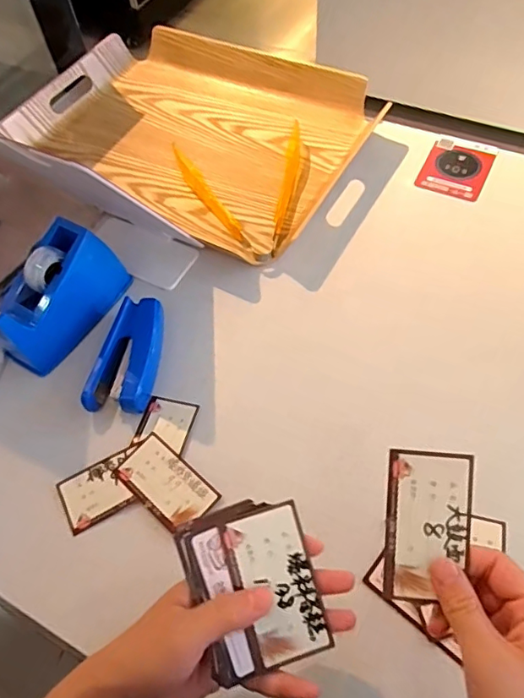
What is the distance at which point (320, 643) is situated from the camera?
1.002 feet

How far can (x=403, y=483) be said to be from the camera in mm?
311

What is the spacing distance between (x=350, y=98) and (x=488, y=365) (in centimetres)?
38.9

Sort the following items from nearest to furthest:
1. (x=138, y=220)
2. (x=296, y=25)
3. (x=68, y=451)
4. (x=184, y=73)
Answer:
(x=68, y=451), (x=138, y=220), (x=184, y=73), (x=296, y=25)

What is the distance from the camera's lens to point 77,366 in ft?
1.684

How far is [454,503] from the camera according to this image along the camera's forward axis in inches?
12.09

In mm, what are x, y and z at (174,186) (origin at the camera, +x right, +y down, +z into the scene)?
(-109, -202, 640)

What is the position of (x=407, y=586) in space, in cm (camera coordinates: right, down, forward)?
(8.7, 14.2, 30.7)

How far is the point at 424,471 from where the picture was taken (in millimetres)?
311

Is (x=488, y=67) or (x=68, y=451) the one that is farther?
(x=488, y=67)

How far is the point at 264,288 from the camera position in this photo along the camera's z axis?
551 mm

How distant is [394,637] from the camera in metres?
0.379

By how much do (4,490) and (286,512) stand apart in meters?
0.286

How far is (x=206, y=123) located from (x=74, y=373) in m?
0.395

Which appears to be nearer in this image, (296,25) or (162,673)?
(162,673)

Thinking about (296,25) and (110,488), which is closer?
(110,488)

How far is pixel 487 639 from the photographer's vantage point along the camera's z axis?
271 millimetres

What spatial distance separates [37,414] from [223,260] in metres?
0.246

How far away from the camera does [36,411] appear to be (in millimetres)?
493

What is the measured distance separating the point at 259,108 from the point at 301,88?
6.4cm

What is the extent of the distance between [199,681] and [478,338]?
0.428 m

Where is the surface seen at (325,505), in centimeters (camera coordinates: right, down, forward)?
(5.3, 13.1, 43.0)

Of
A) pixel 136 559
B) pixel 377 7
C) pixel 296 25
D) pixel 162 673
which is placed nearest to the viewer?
pixel 162 673
